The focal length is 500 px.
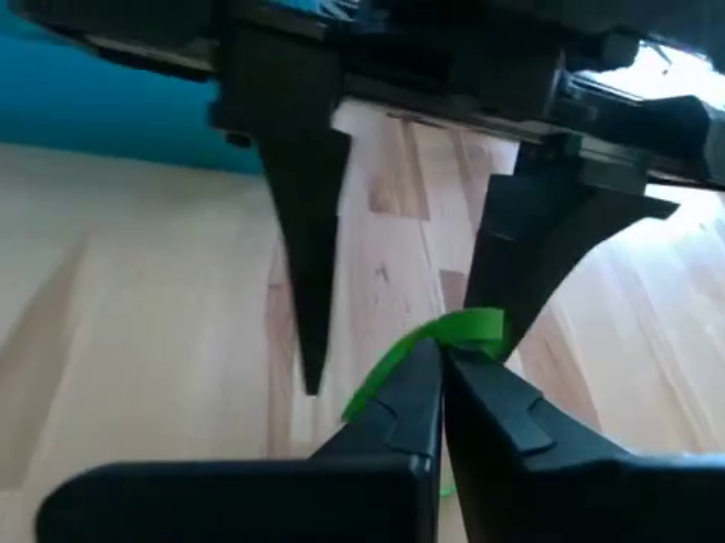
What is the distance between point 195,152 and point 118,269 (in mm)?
84

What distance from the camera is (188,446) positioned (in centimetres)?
20.5

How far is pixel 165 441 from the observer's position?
0.669ft

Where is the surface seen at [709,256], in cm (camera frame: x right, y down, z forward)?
(31.1, -1.4, 41.9)

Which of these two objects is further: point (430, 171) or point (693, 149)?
point (430, 171)

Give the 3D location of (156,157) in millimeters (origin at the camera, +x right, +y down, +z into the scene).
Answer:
(-116, -65, 289)

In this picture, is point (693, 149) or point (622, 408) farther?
point (622, 408)

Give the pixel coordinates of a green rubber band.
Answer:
[472, 327]

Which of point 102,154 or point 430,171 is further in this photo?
point 430,171

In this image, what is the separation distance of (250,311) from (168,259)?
0.162 ft

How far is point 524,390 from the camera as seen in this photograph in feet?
0.247

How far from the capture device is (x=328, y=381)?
0.240 m

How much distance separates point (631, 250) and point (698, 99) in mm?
301

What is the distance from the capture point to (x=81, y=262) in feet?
0.793

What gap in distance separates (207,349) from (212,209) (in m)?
0.089

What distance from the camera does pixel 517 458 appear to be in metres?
0.057

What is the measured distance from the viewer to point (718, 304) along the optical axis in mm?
377

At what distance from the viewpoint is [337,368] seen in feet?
0.806
